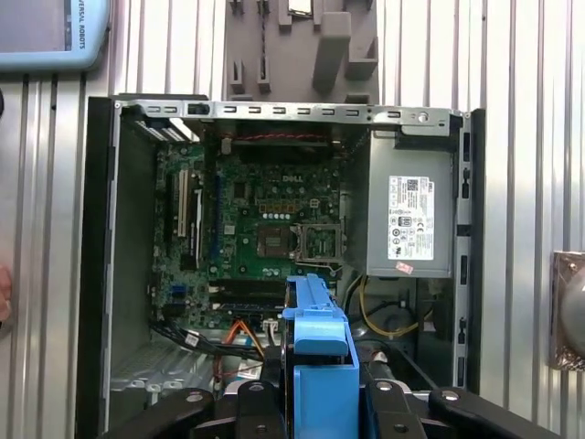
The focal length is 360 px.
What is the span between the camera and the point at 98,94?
19.71 inches

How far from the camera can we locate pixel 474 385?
0.319m

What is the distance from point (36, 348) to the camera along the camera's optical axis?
19.37 inches

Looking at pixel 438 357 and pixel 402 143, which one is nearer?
pixel 402 143

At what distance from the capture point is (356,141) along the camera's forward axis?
1.290 ft

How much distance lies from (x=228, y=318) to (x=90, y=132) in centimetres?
26.9

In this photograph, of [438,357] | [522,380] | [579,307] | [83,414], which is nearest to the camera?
[83,414]

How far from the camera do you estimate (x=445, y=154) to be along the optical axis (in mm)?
338

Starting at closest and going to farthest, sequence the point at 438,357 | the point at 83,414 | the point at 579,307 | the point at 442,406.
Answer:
the point at 442,406 → the point at 83,414 → the point at 438,357 → the point at 579,307

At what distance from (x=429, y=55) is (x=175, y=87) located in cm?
35.6

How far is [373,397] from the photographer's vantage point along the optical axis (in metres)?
0.108

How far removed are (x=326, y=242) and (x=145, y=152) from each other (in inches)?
9.77

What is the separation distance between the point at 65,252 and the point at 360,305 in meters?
0.404

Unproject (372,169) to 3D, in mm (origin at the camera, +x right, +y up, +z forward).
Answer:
(76, 50, 338)

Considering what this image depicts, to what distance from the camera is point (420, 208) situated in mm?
336

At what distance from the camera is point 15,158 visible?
0.498 m

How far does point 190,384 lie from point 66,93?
0.428 metres

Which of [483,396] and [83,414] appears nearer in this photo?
[83,414]

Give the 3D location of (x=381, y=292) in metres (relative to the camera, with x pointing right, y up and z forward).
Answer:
(0.122, -0.091, 0.484)

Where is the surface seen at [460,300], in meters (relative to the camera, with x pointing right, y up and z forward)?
(0.153, -0.069, 0.324)

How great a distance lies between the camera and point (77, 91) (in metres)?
0.501

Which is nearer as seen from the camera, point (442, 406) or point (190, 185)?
point (442, 406)

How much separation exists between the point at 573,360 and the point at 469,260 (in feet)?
1.025
